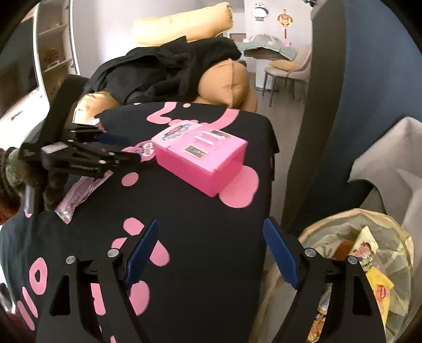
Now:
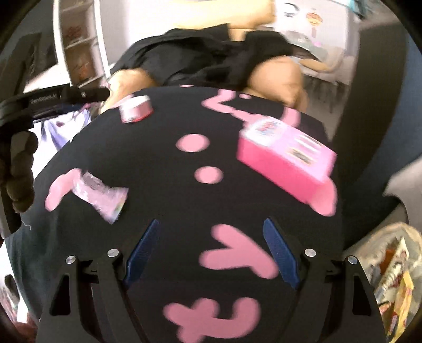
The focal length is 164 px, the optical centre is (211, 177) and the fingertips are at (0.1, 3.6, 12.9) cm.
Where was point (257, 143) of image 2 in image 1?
[161, 146]
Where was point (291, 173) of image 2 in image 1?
[188, 168]
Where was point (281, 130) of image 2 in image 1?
[186, 130]
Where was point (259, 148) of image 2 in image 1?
[163, 150]
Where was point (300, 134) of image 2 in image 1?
[205, 131]
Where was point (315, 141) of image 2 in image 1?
[222, 133]
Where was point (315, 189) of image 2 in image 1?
[214, 181]
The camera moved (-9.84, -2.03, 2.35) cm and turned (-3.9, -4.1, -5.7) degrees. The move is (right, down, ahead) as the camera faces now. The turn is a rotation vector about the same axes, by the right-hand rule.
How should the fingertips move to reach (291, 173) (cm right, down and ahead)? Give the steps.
Match in image 1: (188, 168)
Lens distortion: too large to triangulate
Estimated depth ≈ 16.4 cm
Right of the camera ≈ 8.8 cm
Down from the camera ≈ -0.5 cm
Offset = (right, down, depth) - fingertips = (8.8, -0.5, 16.4) - (0.1, 3.6, 12.9) = (8.7, -4.1, 3.5) cm
Would the fingertips close on that exact spot? no
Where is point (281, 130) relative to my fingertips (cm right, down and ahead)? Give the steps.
Match in image 1: (186, 130)
Lens distortion: too large to triangulate
Estimated depth ≈ 18.8 cm
Right of the camera ≈ 9.0 cm
Down from the camera ≈ -6.0 cm
Offset = (right, down, depth) - fingertips = (9.0, -6.0, 18.8) - (0.1, 3.6, 12.9) = (8.9, -9.6, 5.9) cm
Would the fingertips close on that exact spot? no
